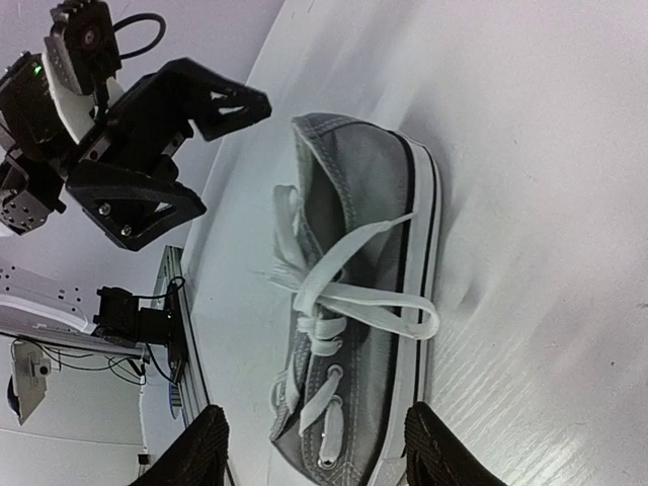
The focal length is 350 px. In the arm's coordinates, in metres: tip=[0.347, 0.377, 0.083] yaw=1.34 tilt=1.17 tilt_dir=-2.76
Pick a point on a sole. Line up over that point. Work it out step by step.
Sole: at (408, 392)
Going straight down, the gripper lands at: (474, 394)
Gap right in the image ≈ -0.027 m
Gap up in the image ≈ 0.004 m
Image right, in the arm's axes = (cos(yaw), sin(yaw)) = (cos(1.34), sin(1.34)) = (0.229, 0.973)
Image up, in the arm's axes = (-sin(yaw), cos(yaw)) = (-0.973, 0.229)
Move = gap right · image right + gap up · image up = -0.027 · (0.229, 0.973) + 0.004 · (-0.973, 0.229) = (-0.010, -0.025) m
Goal = tip + move = (0.347, 0.377) + (-0.010, -0.025) = (0.337, 0.352) m
Length of the move = √((-0.010)² + (-0.025)²) = 0.027 m
Lined up to begin with (within 0.02 m)? 0.027 ≥ 0.02, so no
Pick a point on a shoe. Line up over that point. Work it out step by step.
Shoe: at (372, 275)
Going straight down, the gripper lands at: (474, 394)
Gap right in the image ≈ -0.026 m
Gap up in the image ≈ 0.060 m
Image right, in the arm's axes = (cos(yaw), sin(yaw)) = (cos(1.34), sin(1.34)) = (0.229, 0.973)
Image up, in the arm's axes = (-sin(yaw), cos(yaw)) = (-0.973, 0.229)
Move = gap right · image right + gap up · image up = -0.026 · (0.229, 0.973) + 0.060 · (-0.973, 0.229) = (-0.064, -0.012) m
Goal = tip + move = (0.347, 0.377) + (-0.064, -0.012) = (0.283, 0.365) m
Length of the move = √((-0.064)² + (-0.012)²) = 0.065 m
Lined up to begin with (within 0.02 m)? 0.065 ≥ 0.02, so no
